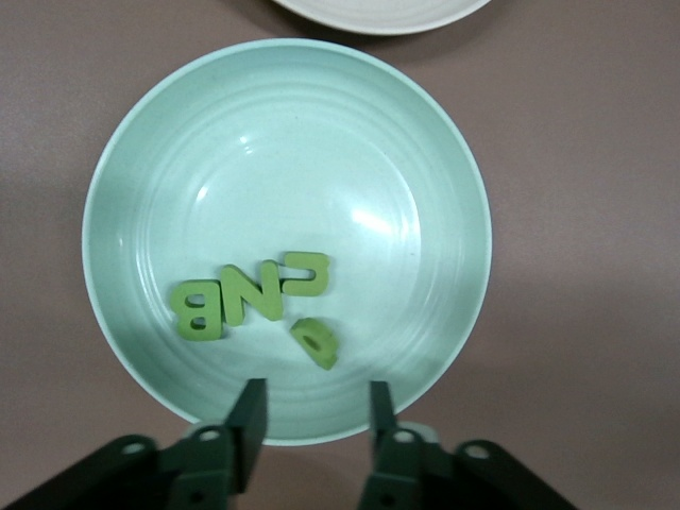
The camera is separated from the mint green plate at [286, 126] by 211 millimetres.
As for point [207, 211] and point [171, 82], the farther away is point [207, 211].
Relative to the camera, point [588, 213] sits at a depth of 255 millimetres.
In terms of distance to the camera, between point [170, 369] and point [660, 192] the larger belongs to point [660, 192].
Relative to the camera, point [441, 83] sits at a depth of 230 millimetres.
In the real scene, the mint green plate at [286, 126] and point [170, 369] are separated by 136 millimetres, point to point.
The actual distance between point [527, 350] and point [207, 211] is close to 207 millimetres.
